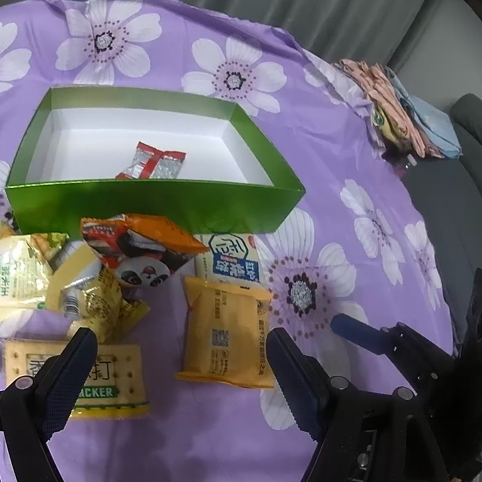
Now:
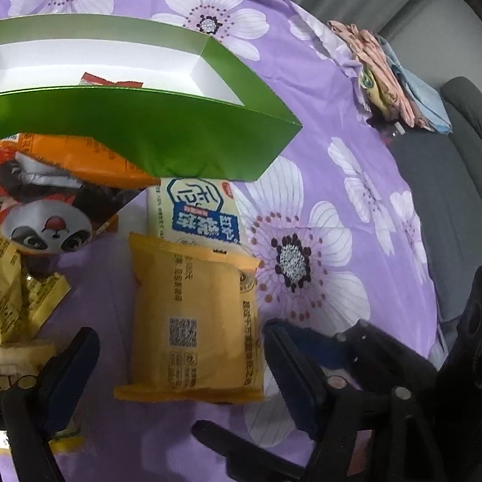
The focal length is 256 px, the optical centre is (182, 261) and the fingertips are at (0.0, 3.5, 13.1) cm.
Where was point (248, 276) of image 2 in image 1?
[264, 304]
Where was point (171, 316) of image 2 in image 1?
[212, 327]
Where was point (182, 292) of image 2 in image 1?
[219, 313]
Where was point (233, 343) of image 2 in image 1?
[252, 346]
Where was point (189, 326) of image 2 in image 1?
[224, 334]
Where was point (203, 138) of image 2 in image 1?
[234, 206]
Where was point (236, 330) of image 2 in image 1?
[254, 338]
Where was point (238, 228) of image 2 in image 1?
[258, 270]
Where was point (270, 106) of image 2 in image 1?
[283, 176]
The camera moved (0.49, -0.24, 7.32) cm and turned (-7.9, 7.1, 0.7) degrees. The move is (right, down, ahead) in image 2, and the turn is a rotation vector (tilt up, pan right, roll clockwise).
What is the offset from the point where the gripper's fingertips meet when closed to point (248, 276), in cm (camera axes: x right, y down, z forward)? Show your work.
Same point in image 1: (264, 304)
Lens distortion: too large to triangulate
Estimated depth: about 14.2 cm
Right of the camera = (x - centre x) * depth / focal length = (248 - 182) * 14.2 / 256 = 3.7 cm
Down from the camera = (y - centre y) * depth / focal length = (276 - 261) * 14.2 / 256 = 0.8 cm
Offset = (right, down, depth) - fingertips = (3.7, 0.8, 14.2) - (0.0, 3.5, 13.1) = (3.7, -2.7, 1.1) cm
Between the fingers? no
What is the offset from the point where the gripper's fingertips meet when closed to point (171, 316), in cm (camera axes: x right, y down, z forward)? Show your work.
Same point in image 1: (212, 327)
Lens distortion: too large to triangulate
Estimated depth: about 11.6 cm
Right of the camera = (x - centre x) * depth / focal length = (171 - 182) * 11.6 / 256 = -0.5 cm
Down from the camera = (y - centre y) * depth / focal length = (316 - 261) * 11.6 / 256 = 2.5 cm
Offset = (right, down, depth) - fingertips = (-0.5, 2.5, 11.6) - (0.0, 3.5, 13.1) = (-0.5, -1.0, -1.5) cm
Between the fingers? maybe
